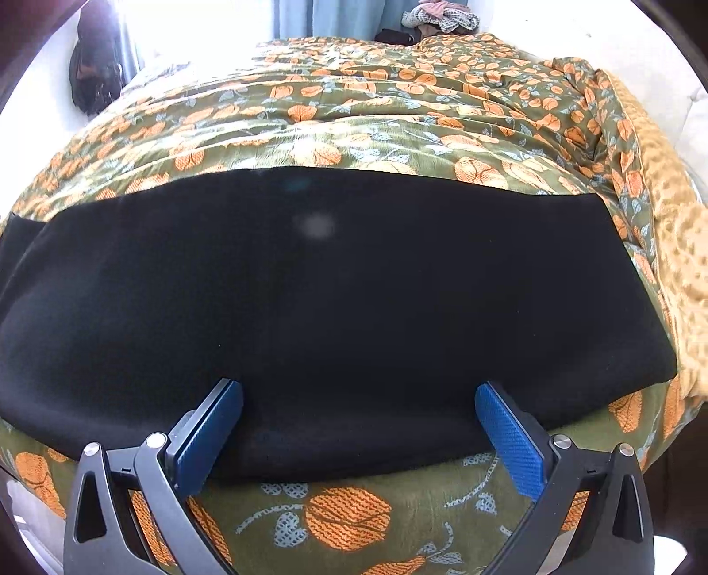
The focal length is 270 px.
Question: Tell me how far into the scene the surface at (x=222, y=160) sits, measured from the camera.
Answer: 16.9 cm from the camera.

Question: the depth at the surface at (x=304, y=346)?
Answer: Maybe 10.5 cm.

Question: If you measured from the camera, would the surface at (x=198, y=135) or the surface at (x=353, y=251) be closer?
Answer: The surface at (x=353, y=251) is closer to the camera.

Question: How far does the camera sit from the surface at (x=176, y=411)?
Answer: About 9.3 cm from the camera.

